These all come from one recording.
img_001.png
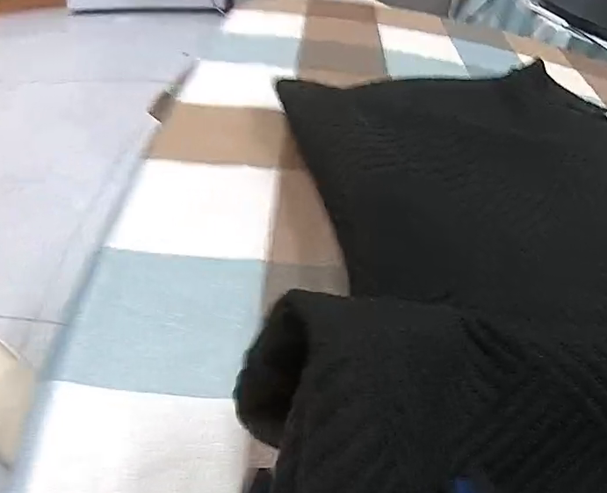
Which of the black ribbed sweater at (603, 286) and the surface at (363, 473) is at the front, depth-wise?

Going with the surface at (363, 473).

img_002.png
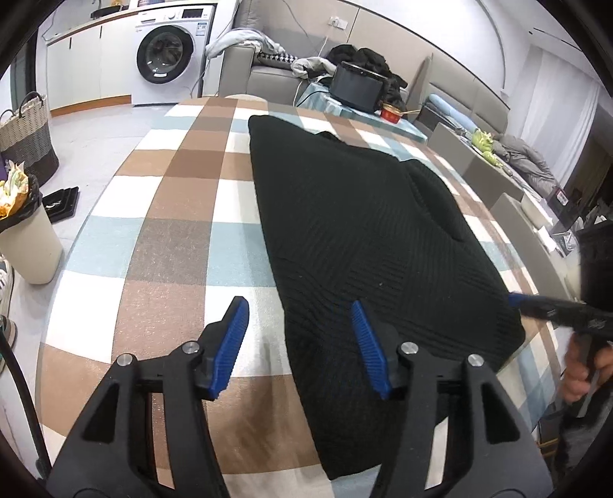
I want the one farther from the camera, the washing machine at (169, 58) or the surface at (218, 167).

I'd go with the washing machine at (169, 58).

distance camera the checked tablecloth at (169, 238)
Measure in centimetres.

It's roughly 18.6cm from the lens.

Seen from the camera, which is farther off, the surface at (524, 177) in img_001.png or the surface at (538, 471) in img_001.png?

My answer is the surface at (524, 177) in img_001.png.

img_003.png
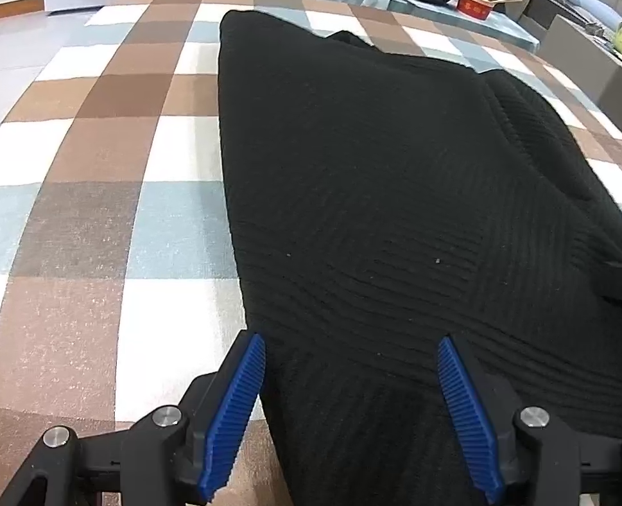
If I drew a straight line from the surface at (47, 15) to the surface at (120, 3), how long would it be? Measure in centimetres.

Roughly 195.3cm in a straight line.

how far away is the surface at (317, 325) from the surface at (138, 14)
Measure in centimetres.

About 44.1cm apart.

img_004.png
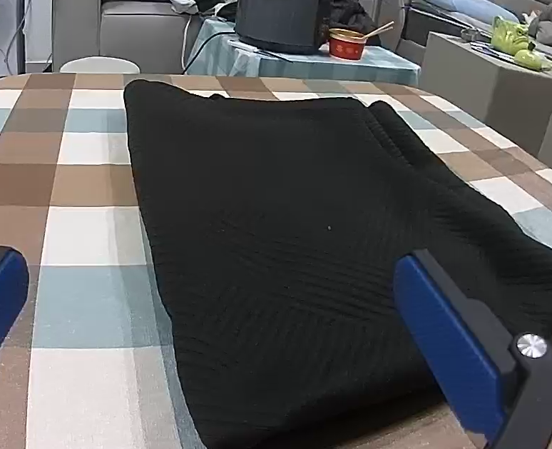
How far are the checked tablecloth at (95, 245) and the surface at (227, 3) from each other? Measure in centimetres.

Best guess: 170.6cm.

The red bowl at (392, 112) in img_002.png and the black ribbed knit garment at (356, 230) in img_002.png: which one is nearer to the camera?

The closer one is the black ribbed knit garment.

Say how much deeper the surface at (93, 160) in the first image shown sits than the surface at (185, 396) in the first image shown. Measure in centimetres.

The surface at (93, 160) in the first image shown is 105.8cm farther back.

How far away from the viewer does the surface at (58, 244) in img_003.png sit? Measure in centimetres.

Estimated at 18.0cm.

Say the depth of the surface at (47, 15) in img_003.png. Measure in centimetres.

It's about 155.9cm away.

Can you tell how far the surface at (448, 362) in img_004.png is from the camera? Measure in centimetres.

The depth is 9.3cm.

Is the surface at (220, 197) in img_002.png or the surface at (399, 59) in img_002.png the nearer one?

Looks like the surface at (220, 197) in img_002.png.

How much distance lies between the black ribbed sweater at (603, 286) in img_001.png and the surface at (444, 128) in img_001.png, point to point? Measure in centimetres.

Just about 13.1cm.

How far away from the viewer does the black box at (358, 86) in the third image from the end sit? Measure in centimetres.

It's about 100.4cm away.

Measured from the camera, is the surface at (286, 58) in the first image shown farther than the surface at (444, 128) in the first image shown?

Yes.

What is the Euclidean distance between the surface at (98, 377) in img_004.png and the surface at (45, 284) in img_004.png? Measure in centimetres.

roughly 7.7cm

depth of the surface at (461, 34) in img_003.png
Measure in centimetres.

Depth: 54.0cm.

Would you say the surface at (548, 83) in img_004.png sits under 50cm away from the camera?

No.

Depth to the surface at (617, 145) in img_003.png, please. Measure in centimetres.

40.7cm or so.

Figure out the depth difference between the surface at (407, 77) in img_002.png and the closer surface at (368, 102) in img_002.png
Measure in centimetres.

Estimated 119.9cm.

